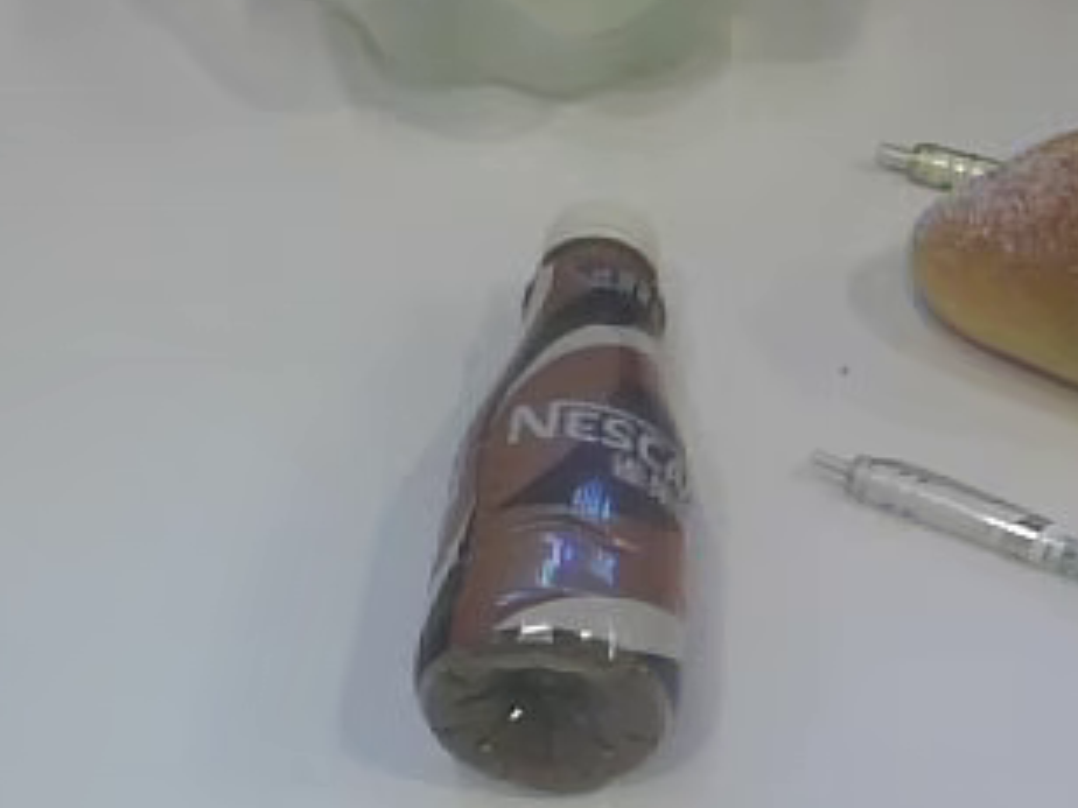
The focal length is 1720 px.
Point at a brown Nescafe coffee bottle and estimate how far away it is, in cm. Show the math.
Position in the image: (558, 599)
Endpoints: (456, 486), (682, 508)
Apparent size = √((682 - 456)² + (508 - 486)²) = 227 px
True size ≈ 5.1 cm
Depth = focal length · true size / apparent size = 1720 · 5.1 / 227 = 38.6 cm
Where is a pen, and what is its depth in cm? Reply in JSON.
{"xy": [880, 480], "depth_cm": 44.0}
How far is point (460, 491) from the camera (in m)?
0.391
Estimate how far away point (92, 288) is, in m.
0.496
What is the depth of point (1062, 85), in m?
0.556
